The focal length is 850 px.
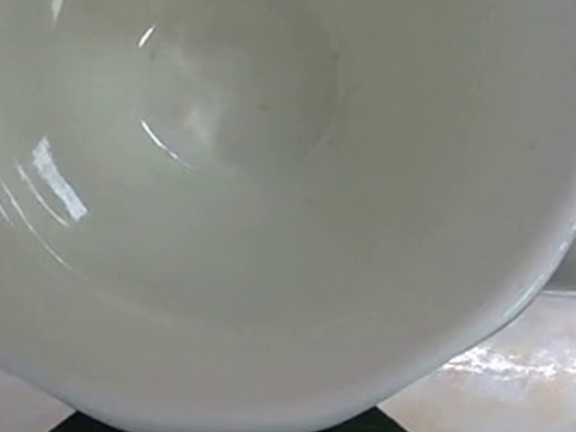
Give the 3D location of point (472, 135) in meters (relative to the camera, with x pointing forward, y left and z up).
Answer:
(0.097, -0.020, 0.009)

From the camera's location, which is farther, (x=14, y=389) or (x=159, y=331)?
(x=14, y=389)

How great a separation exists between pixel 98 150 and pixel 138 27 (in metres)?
0.018

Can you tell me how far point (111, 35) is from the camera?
4.32 inches

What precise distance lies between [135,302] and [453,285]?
0.036 meters

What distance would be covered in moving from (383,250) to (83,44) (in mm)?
46

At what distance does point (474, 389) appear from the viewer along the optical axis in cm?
23.1

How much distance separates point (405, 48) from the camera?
4.09 inches

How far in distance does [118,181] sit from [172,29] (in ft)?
0.072

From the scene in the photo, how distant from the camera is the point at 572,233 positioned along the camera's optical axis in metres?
0.088

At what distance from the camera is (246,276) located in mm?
102

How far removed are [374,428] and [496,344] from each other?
14.3 cm

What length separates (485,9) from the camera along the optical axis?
0.312 feet

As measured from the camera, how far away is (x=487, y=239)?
0.301ft

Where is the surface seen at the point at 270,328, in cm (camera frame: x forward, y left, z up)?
(9.7, 0.2, -1.3)

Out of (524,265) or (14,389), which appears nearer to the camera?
(524,265)

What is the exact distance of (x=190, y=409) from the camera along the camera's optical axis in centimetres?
9.1

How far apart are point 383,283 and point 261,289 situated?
0.048 feet

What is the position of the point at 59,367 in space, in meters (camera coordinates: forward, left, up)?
(0.090, 0.025, -0.017)

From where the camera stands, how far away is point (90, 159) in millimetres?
106
